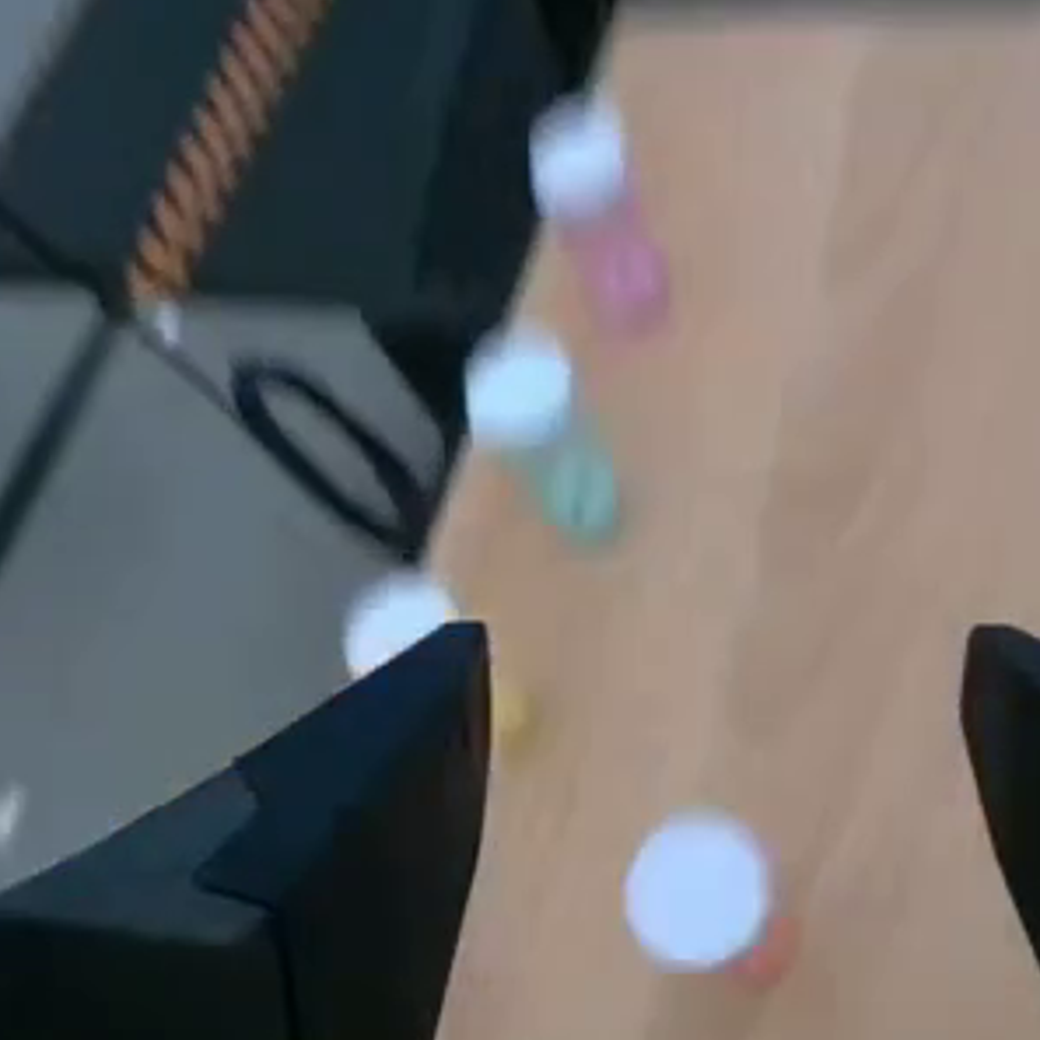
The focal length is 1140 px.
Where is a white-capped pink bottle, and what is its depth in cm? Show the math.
Pixel: (702, 901)
Edges: (672, 820), (732, 976)
Size in pixels = sqrt((732 - 672)^2 + (976 - 820)^2) = 167 px
Actual size ≈ 3.0 cm
Distance from the camera = focal length * actual size / size in pixels = 1140 * 3.0 / 167 = 20.5 cm
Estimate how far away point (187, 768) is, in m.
1.327
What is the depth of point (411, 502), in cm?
137.3
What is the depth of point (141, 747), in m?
1.357
